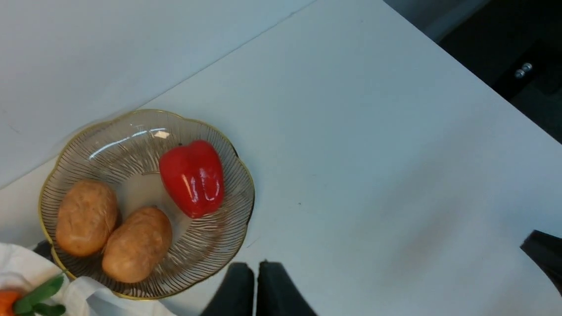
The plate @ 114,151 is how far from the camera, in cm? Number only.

56.4

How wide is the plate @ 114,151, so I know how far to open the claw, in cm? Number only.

24.1

